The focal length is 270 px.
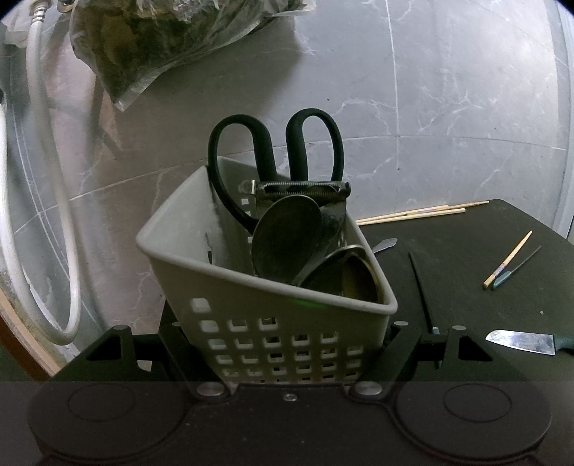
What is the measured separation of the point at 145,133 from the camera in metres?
0.31

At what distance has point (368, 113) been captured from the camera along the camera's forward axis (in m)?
0.35

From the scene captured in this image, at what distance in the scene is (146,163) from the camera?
32.6cm

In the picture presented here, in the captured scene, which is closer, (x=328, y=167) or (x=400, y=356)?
(x=400, y=356)

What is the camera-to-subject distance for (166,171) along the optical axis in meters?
0.34

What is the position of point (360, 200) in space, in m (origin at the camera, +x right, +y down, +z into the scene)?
(0.112, -0.073, 0.417)

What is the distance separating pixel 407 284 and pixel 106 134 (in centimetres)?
44.4

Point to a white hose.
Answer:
[58, 179]

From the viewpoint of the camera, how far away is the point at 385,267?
1.087 feet

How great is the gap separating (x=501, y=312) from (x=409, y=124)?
0.31 metres

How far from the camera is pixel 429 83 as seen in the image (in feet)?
1.12

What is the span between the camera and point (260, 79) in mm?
303

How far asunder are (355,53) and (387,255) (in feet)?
0.96

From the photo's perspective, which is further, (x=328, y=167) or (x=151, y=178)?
(x=328, y=167)

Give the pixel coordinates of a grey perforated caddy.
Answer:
[201, 258]

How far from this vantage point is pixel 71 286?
308mm

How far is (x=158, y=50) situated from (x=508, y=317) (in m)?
0.44

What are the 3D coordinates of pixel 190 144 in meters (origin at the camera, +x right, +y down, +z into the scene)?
(-0.134, -0.138, 0.328)

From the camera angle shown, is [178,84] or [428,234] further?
[428,234]
